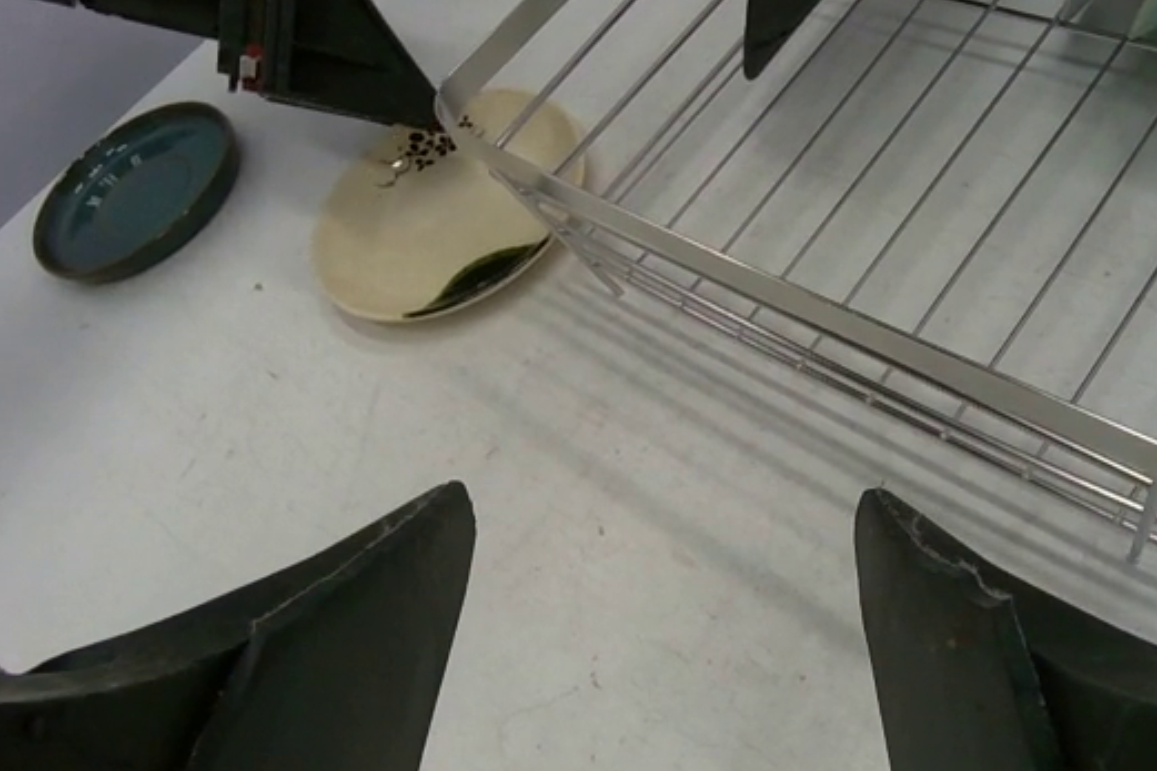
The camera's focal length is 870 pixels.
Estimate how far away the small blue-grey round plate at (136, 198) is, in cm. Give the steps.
Real span ≈ 13.8 cm
Opposite edges: (43, 267), (229, 127)
Apparent span = sqrt((229 - 43)^2 + (267 - 127)^2) = 233 px
Distance from the camera = focal length * real span / apparent span = 870 * 13.8 / 233 = 51.5 cm
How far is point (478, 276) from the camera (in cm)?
42.3
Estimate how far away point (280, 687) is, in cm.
8.1
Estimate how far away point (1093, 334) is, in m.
0.320
